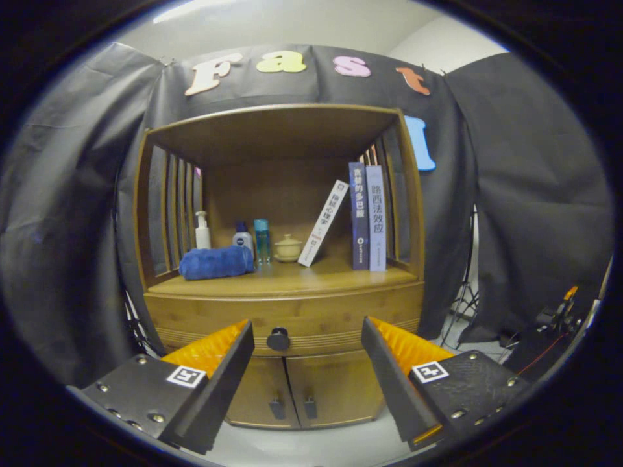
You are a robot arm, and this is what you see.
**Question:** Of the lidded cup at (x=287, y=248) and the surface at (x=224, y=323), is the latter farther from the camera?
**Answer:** no

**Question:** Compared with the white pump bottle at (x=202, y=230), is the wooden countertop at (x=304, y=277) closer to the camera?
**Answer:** yes

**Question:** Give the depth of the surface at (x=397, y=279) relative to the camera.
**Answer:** approx. 0.363 metres

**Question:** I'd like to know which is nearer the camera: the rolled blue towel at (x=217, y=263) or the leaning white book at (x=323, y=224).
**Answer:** the rolled blue towel

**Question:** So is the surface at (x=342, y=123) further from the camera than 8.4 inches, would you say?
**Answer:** yes

